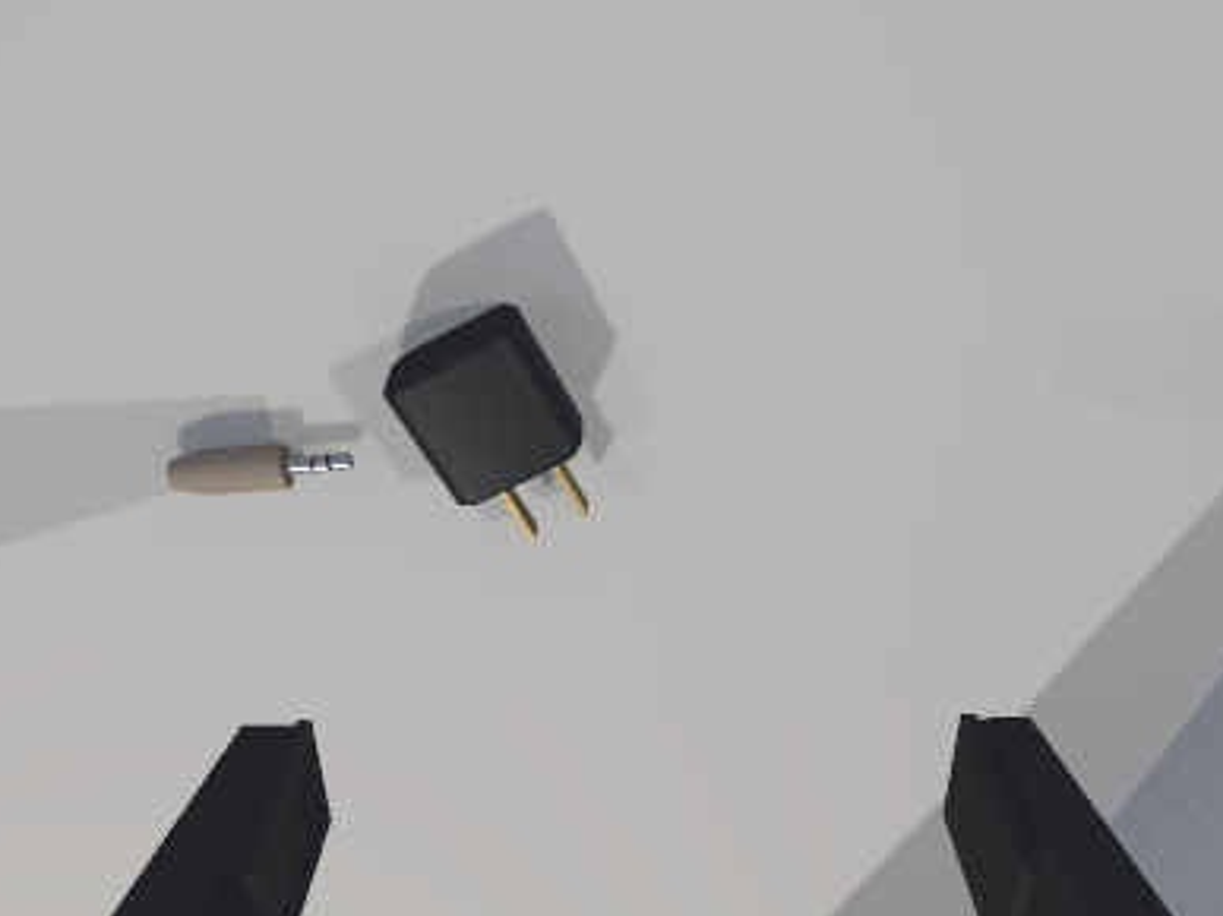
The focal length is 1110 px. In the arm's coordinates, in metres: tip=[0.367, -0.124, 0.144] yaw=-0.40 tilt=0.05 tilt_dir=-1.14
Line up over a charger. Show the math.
Charger: pixel (488, 412)
Where the gripper would land: (610, 322)
Gap right in the picture ≈ -0.025 m
Gap up in the picture ≈ -0.011 m
Picture right, in the arm's axes = (cos(yaw), sin(yaw)) = (cos(-0.40), sin(-0.40)) = (0.921, -0.389)
Picture up, in the arm's axes = (-sin(yaw), cos(yaw)) = (0.389, 0.921)
Move = gap right · picture right + gap up · picture up = -0.025 · (0.921, -0.389) + (-0.011) · (0.389, 0.921) = (-0.027, 0.000) m
Target = tip + move = (0.367, -0.124) + (-0.027, 0.000) = (0.340, -0.124) m
Distance to move = √((-0.027)² + 0.000²) = 0.027 m
Lined up before the move (within 0.02 m)? 0.027 ≥ 0.02, so no
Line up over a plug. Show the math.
Plug: pixel (248, 469)
Where the gripper would land: (610, 322)
Gap right in the picture ≈ -0.077 m
Gap up in the picture ≈ -0.027 m
Picture right, in the arm's axes = (cos(yaw), sin(yaw)) = (cos(-0.40), sin(-0.40)) = (0.921, -0.389)
Picture up, in the arm's axes = (-sin(yaw), cos(yaw)) = (0.389, 0.921)
Move = gap right · picture right + gap up · picture up = -0.077 · (0.921, -0.389) + (-0.027) · (0.389, 0.921) = (-0.081, 0.005) m
Target = tip + move = (0.367, -0.124) + (-0.081, 0.005) = (0.286, -0.119) m
Distance to move = √((-0.081)² + 0.005²) = 0.081 m
Lined up before the move (within 0.02 m)? 0.081 ≥ 0.02, so no
